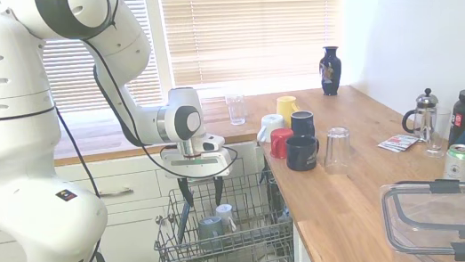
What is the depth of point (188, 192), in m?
1.03
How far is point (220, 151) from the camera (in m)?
0.96
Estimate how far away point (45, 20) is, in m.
0.49
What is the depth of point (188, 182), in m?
1.03
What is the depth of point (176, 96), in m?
0.89
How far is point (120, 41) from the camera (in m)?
0.64
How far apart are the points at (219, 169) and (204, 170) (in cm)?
4.3
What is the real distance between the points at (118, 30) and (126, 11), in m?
0.04
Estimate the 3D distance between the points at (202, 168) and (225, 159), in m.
0.08
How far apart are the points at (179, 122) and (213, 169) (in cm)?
19.9
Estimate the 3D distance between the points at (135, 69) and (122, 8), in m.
0.12
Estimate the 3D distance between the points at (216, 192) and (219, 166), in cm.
8.8
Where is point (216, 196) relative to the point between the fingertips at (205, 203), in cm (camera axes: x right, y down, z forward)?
3.7, -2.5, -2.7
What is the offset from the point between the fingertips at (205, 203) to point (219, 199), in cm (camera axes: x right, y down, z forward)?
4.4, -1.7, -2.6
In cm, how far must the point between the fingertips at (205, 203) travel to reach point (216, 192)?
6.0
